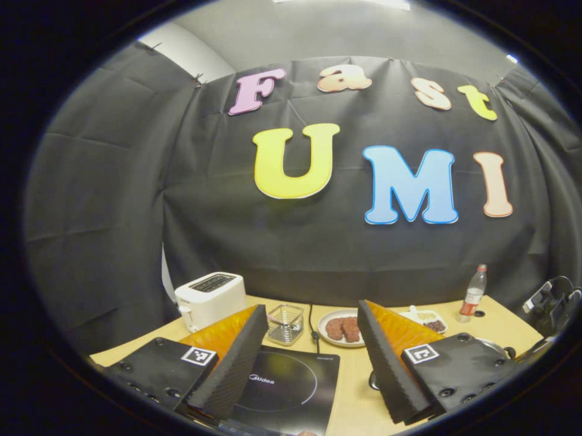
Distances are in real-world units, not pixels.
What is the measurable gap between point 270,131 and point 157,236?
2.419 ft

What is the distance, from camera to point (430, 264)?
535 mm

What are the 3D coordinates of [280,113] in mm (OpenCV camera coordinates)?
(-57, -522, 741)

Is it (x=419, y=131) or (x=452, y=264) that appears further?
(x=419, y=131)

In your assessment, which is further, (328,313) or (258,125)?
(258,125)

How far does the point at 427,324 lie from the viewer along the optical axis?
0.393 metres

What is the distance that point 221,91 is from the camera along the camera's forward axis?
866 mm

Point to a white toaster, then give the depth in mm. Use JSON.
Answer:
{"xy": [209, 297], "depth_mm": 420}

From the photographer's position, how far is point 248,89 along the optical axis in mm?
834

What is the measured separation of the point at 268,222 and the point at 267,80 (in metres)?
0.889

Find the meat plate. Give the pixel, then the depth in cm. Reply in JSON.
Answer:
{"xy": [338, 330], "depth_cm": 45.6}

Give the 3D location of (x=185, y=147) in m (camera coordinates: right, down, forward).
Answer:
(-0.556, -0.413, 0.840)

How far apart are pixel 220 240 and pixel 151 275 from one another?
16.02 inches

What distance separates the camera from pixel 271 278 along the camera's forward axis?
27.35 inches

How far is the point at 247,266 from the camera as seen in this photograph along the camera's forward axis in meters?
0.719

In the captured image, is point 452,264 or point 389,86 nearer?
point 452,264

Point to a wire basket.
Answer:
[286,323]

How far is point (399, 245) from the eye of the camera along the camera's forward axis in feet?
1.897

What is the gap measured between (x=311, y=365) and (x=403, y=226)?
55.0 centimetres

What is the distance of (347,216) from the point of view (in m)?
0.637

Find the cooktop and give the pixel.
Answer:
(284, 387)
